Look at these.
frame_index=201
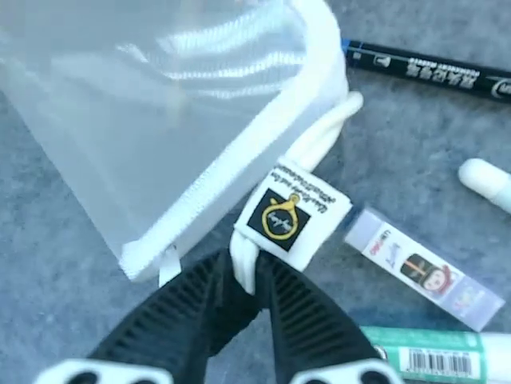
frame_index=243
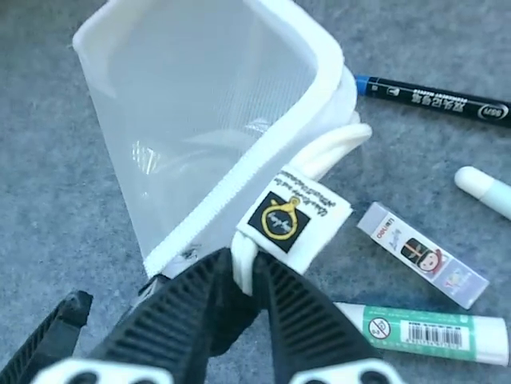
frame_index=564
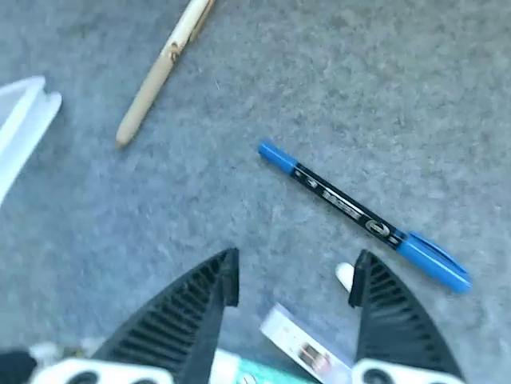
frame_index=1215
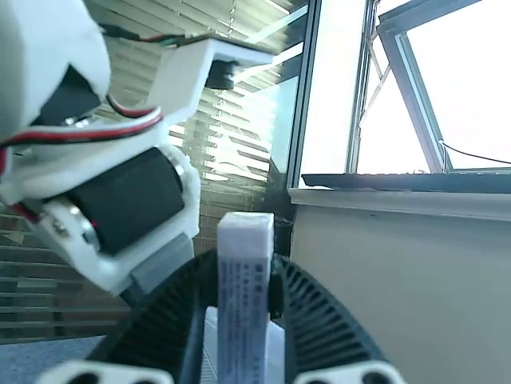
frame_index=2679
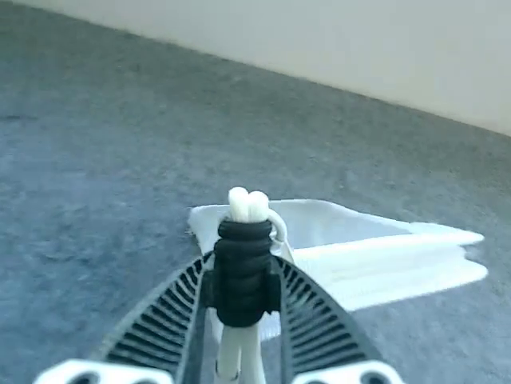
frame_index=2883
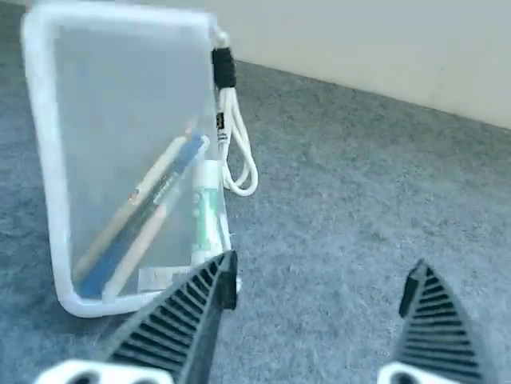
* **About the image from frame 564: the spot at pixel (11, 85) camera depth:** 26.8 cm
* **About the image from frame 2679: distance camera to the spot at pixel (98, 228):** 30.6 cm
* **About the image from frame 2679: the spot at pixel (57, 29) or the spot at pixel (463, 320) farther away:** The spot at pixel (57, 29)
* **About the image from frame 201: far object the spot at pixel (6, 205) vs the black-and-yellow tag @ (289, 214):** The spot at pixel (6, 205)
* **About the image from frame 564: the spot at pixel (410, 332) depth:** 8.9 cm
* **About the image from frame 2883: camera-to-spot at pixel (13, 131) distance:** 33.4 cm
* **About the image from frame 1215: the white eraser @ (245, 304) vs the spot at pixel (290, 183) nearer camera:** The white eraser @ (245, 304)
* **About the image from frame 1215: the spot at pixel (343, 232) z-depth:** 62.7 cm
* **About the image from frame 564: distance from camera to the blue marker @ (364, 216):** 20.8 cm
